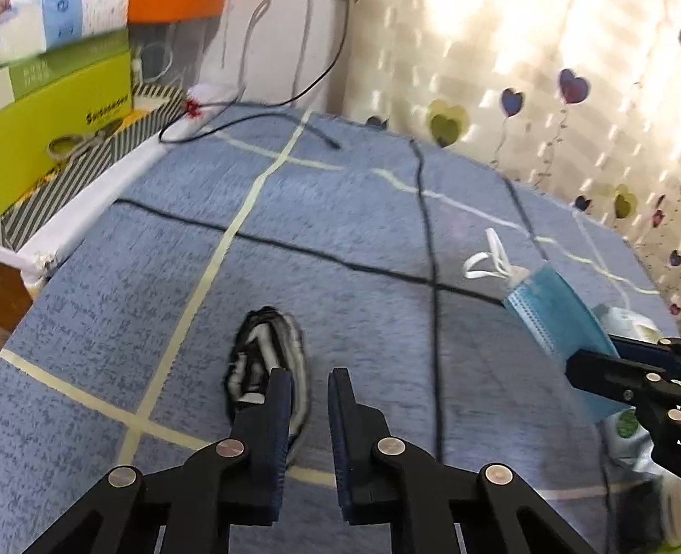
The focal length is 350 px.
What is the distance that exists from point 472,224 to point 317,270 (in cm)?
20.8

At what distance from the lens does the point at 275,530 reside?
130 mm

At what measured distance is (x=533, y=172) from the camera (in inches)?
23.70

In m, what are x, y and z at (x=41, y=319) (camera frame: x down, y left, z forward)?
(0.025, 0.186, 0.161)

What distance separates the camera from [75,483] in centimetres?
11.1

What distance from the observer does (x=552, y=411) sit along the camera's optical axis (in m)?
0.217

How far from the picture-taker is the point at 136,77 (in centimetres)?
38.4

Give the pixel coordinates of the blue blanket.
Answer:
(364, 226)

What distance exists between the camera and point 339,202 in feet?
1.062

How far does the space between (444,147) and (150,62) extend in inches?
18.43

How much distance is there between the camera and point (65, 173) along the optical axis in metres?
0.227

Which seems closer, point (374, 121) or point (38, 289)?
point (38, 289)

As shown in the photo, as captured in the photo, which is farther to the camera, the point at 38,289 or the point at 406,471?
the point at 38,289

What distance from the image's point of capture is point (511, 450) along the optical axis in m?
0.188

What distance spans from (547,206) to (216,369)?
1.760 ft

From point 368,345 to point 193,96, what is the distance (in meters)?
0.505

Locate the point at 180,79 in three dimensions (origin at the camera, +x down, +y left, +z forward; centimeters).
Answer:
(-33.1, 25.4, 47.2)

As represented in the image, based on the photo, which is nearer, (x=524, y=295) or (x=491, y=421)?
(x=524, y=295)
